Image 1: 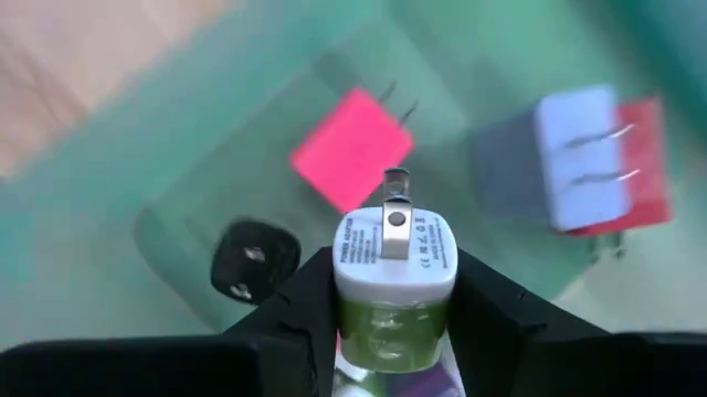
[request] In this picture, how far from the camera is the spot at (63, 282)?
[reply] About 15.2 cm from the camera.
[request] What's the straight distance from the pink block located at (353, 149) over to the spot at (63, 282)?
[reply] I'd say 13.9 cm.
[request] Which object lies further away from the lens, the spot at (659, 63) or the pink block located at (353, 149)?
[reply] the spot at (659, 63)
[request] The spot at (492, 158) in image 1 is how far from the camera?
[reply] About 15.1 cm from the camera.
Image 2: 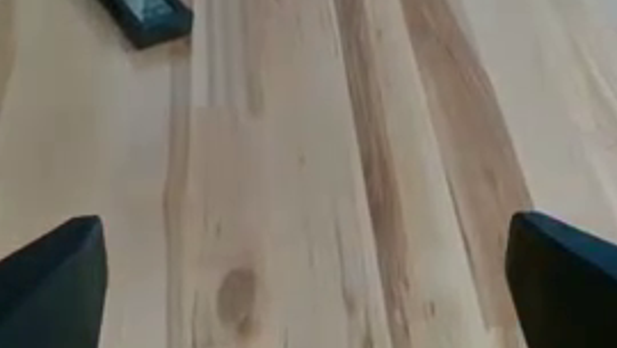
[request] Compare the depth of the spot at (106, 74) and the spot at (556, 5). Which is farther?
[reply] The more distant is the spot at (556, 5).
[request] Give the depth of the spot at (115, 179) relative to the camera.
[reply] Depth: 34.6 cm.
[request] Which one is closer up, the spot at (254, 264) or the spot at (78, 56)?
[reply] The spot at (254, 264).
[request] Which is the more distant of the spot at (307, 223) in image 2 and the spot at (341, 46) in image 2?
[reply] The spot at (341, 46) in image 2, I'd say.
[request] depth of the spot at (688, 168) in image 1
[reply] Looks like 18.4 cm.
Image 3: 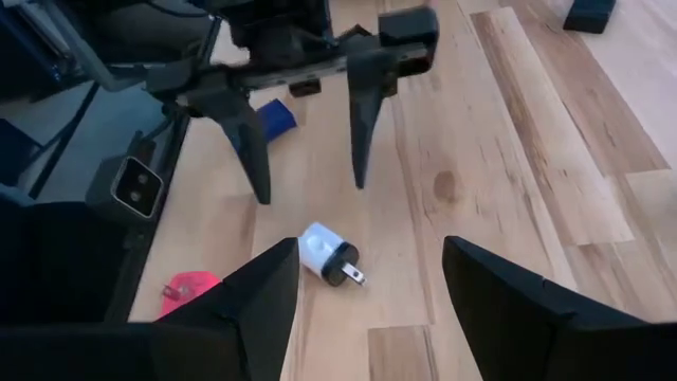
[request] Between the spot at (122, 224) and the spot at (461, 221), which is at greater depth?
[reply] The spot at (122, 224).
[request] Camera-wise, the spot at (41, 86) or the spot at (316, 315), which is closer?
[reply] I'd say the spot at (316, 315).
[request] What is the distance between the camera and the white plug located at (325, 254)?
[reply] Approximately 22.2 cm.
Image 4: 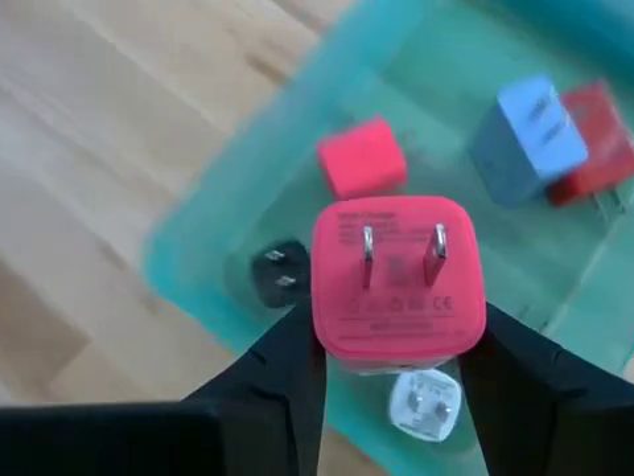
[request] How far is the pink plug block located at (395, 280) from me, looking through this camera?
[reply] Close to 8.3 cm.
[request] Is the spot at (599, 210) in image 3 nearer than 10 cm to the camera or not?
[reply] no
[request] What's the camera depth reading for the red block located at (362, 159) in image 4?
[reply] Estimated at 21.6 cm.
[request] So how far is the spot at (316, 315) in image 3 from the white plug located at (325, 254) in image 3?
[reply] About 4.6 cm, straight-line.
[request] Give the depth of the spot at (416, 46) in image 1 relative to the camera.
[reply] 16.7 cm from the camera.
